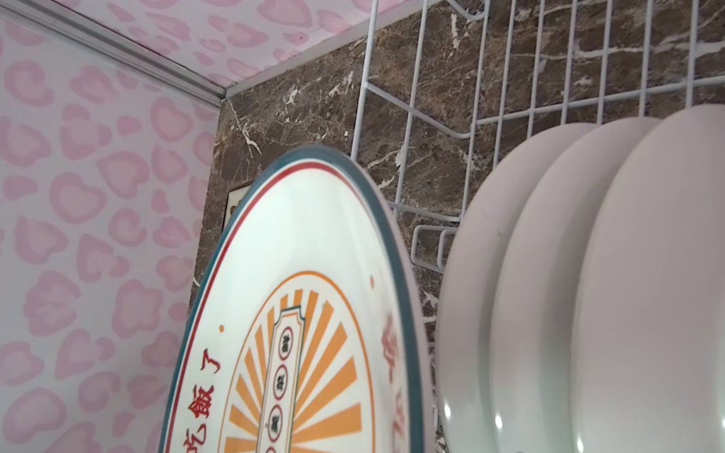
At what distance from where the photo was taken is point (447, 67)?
0.42 metres

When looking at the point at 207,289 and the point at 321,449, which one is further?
the point at 207,289

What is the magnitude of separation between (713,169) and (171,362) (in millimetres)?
796

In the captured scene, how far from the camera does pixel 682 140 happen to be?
14.7 centimetres

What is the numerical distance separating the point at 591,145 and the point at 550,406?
96 millimetres

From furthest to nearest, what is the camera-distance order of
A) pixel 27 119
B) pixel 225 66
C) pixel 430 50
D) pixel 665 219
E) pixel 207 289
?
pixel 225 66
pixel 27 119
pixel 430 50
pixel 207 289
pixel 665 219

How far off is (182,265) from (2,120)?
0.31m

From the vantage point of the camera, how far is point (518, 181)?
0.17 meters

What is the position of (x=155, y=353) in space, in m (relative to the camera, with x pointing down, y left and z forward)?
(0.206, 0.355, 0.725)

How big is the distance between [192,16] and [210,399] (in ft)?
1.83

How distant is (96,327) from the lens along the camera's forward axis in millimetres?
667

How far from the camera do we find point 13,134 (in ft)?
1.99

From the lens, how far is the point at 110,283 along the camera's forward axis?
2.235 ft

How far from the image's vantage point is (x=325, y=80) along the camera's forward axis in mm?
560

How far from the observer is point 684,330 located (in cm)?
12.5

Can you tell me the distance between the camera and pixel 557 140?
0.18 metres

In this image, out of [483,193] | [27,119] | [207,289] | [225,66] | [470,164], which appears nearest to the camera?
[483,193]

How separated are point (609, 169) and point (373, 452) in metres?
0.13

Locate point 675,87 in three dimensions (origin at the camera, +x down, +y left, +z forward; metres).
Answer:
(-0.089, -0.216, 0.276)

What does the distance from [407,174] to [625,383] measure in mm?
323

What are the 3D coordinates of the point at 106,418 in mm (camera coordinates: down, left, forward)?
(289, 406, 672)

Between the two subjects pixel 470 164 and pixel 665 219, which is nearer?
pixel 665 219

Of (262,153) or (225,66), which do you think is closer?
(262,153)
